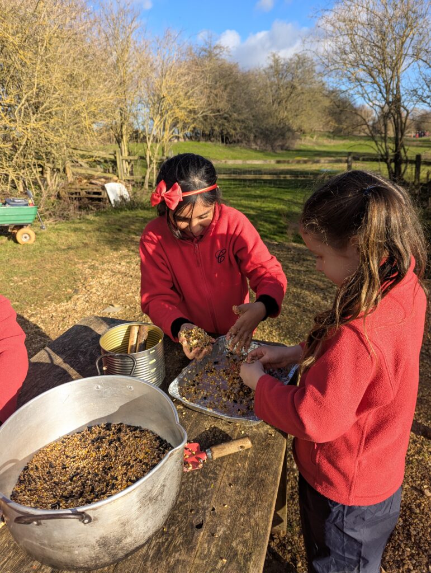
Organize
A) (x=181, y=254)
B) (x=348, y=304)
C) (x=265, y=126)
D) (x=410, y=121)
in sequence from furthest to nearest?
1. (x=265, y=126)
2. (x=410, y=121)
3. (x=181, y=254)
4. (x=348, y=304)

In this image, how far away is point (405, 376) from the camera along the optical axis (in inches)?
52.2

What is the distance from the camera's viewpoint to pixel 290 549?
2.49 m

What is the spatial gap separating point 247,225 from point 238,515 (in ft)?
5.78

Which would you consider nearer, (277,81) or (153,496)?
(153,496)

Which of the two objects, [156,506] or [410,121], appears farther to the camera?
[410,121]

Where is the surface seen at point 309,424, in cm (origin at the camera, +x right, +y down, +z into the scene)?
(31, 46, 124)

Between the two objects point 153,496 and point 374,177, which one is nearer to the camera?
point 153,496

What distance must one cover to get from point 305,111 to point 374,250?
42.7m

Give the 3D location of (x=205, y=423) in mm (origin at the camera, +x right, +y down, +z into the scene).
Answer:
(-47, 639, 1731)

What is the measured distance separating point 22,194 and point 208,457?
11289 mm

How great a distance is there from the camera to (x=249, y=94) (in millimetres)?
36062

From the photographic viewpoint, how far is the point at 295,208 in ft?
39.1

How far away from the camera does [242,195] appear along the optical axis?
48.6 ft

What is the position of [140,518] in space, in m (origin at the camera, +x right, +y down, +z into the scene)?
(-0.21, 0.66, 1.05)

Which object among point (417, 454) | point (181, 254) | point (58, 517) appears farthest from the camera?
point (417, 454)

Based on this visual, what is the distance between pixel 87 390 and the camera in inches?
59.2

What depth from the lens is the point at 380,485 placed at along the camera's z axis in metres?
1.51

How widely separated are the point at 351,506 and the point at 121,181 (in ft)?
43.9

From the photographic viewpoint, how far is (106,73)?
13594 millimetres

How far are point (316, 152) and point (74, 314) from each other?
31.9 m

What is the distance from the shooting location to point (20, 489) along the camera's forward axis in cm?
125

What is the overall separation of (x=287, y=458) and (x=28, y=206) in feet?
25.7
